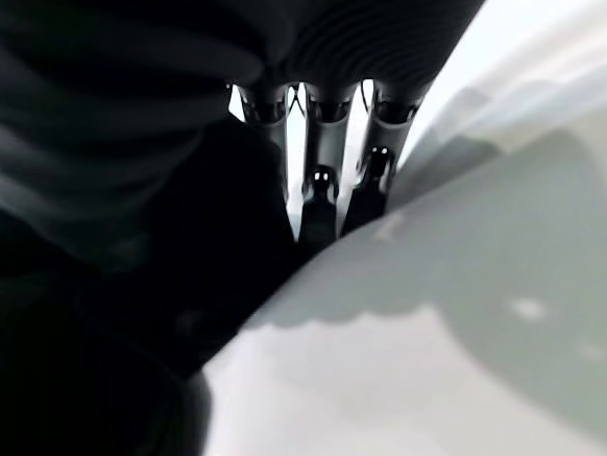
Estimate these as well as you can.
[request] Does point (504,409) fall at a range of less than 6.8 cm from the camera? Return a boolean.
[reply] False
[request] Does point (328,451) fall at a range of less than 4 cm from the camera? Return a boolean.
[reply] False
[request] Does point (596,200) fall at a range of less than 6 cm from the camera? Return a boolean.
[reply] False
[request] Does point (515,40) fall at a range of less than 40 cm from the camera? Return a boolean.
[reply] True
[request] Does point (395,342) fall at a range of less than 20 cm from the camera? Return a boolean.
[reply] True
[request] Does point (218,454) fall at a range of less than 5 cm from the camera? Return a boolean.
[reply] False
